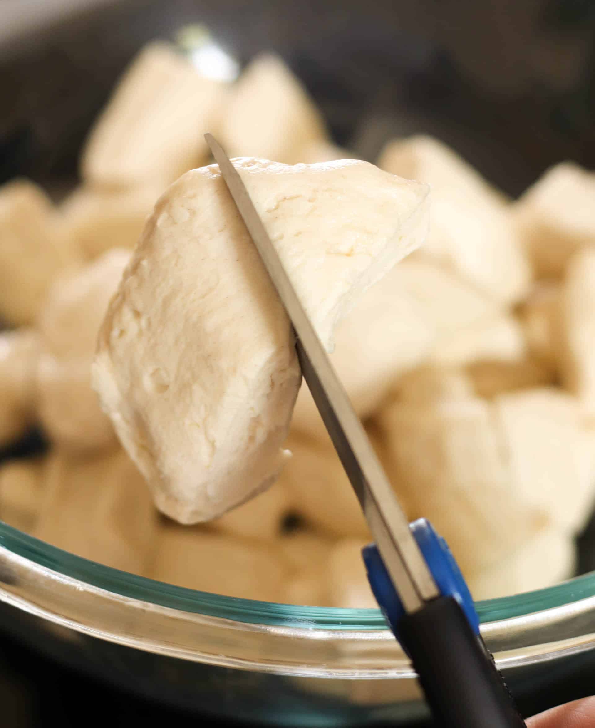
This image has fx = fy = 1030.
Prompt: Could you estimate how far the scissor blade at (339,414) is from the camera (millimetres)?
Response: 148

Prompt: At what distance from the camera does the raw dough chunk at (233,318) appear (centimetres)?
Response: 16.4

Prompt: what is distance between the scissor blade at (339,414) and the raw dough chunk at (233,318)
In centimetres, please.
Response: 2.7

